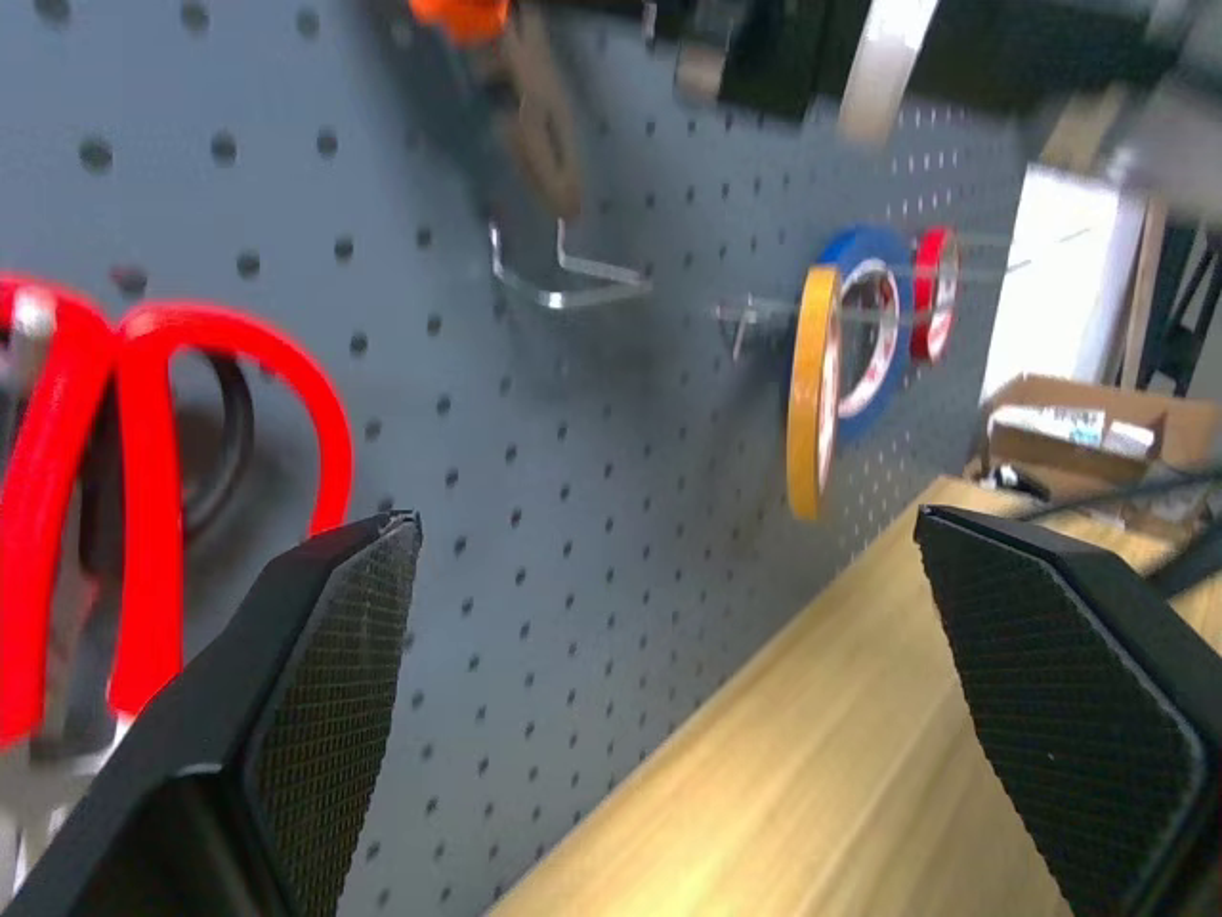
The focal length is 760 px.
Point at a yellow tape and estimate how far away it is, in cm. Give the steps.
Pixel: (808, 394)
Endpoints: (804, 519), (822, 265)
Apparent span = sqrt((822 - 804)**2 + (519 - 265)**2) = 255 px
Real span ~ 10.6 cm
Distance from the camera = focal length * real span / apparent span = 760 * 10.6 / 255 = 31.6 cm
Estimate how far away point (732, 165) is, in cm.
29.2
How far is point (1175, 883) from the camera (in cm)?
6.2
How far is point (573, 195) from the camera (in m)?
0.209
